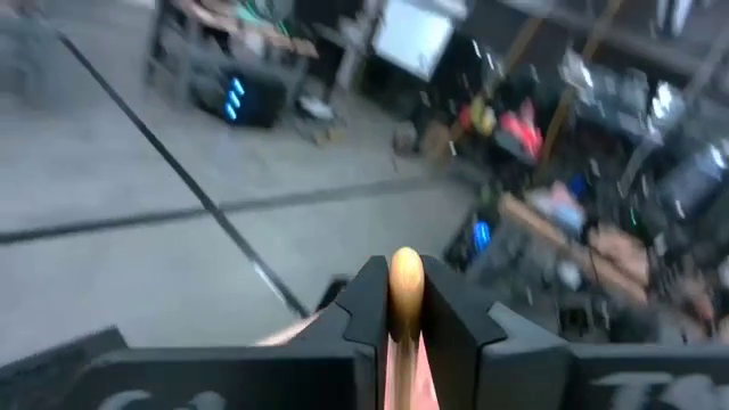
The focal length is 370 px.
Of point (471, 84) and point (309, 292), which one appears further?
point (471, 84)

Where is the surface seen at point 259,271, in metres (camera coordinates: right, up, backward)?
(-0.625, -0.360, -2.121)

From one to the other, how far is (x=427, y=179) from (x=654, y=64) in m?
2.931

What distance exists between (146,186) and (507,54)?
15.170 feet

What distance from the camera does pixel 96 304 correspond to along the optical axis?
152.6 centimetres

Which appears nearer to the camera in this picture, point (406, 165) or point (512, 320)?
point (512, 320)

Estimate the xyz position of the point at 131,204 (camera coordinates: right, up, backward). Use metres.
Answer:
(-1.402, 0.027, -2.172)

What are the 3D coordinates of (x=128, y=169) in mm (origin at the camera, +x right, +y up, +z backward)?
(-1610, 268, -2457)

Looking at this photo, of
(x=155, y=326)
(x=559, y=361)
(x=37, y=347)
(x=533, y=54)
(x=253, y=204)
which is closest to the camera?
(x=559, y=361)

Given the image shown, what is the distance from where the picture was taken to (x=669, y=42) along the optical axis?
4.132 meters

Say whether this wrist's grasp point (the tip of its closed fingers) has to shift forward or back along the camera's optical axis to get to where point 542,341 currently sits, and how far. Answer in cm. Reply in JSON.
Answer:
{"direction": "back", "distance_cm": 5.1}

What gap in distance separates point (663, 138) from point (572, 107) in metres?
1.023

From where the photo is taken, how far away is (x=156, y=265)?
184.0 cm

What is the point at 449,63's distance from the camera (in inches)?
206.06

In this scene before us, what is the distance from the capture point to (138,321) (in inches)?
60.84

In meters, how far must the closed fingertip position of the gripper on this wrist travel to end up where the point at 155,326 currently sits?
1.778

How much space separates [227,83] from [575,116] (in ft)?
13.508

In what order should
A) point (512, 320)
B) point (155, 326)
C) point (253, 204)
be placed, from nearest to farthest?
point (512, 320) < point (155, 326) < point (253, 204)

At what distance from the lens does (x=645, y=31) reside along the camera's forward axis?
423.6 cm

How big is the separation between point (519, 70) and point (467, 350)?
550.6 centimetres

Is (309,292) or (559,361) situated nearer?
(559,361)

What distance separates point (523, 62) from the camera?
15.989 ft

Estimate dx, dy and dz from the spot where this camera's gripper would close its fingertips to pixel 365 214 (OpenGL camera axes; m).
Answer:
(-0.035, -0.033, -3.271)

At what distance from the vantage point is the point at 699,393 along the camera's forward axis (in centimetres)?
3.6

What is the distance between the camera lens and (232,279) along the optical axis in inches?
77.90

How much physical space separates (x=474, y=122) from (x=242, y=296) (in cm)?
413.7

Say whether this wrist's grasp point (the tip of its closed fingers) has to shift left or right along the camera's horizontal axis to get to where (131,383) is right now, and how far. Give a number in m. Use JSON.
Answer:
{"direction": "left", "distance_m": 0.033}
